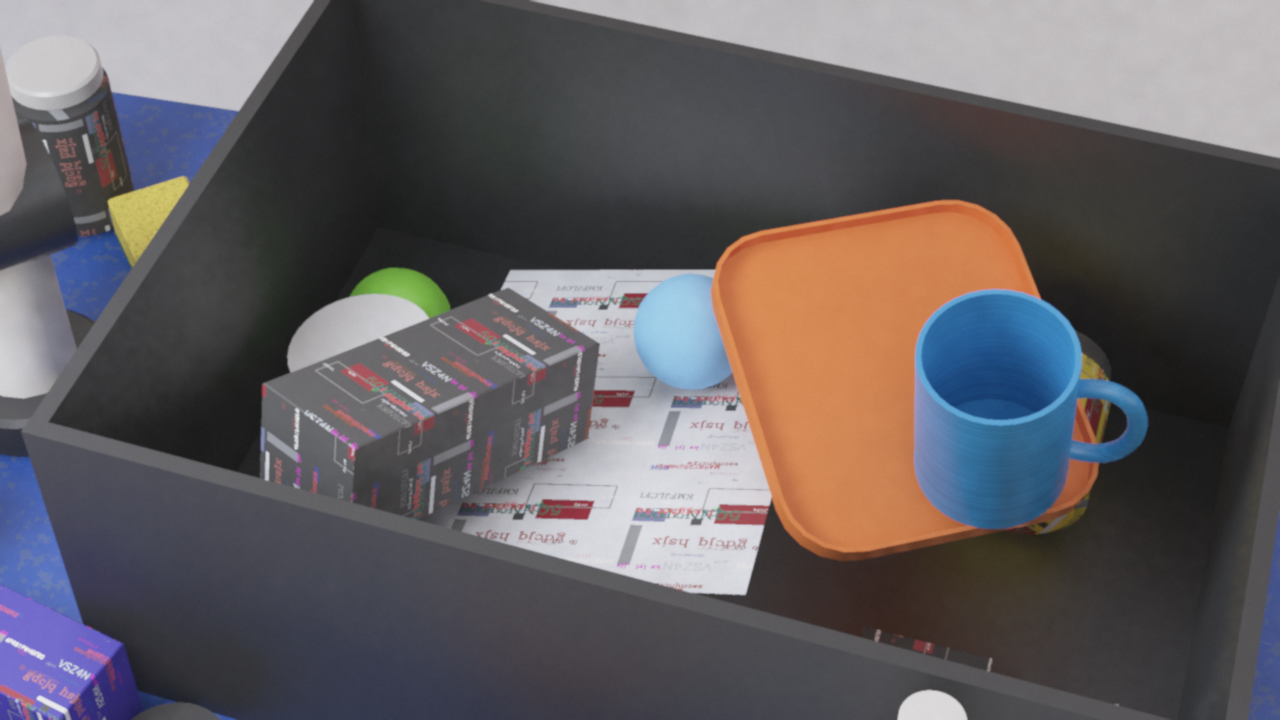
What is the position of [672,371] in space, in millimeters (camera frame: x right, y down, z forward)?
(18, 7, 1204)

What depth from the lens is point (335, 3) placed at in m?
1.292

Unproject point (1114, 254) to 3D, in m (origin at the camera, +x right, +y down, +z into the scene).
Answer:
(0.284, -0.063, 1.273)

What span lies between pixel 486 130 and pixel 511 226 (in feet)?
0.271

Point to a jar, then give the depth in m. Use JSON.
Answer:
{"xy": [73, 123], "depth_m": 1.379}

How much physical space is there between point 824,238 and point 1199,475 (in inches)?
11.66

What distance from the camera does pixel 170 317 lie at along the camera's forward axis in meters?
1.169

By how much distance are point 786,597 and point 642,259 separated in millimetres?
268

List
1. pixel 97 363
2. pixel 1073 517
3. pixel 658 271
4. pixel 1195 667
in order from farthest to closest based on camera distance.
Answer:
pixel 658 271, pixel 1073 517, pixel 1195 667, pixel 97 363

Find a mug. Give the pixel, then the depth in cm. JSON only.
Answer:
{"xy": [1004, 379], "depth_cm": 115.6}

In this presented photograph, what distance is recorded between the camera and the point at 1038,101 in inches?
104.24

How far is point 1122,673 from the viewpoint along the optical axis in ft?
4.008

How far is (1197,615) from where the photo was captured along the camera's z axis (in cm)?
123.8

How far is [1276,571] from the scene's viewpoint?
4.184ft

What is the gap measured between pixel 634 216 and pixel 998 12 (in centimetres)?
150.9

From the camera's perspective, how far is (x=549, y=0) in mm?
2774

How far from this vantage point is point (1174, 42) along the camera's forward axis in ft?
8.947

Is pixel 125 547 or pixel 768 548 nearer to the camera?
pixel 125 547

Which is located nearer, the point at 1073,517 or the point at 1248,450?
the point at 1248,450
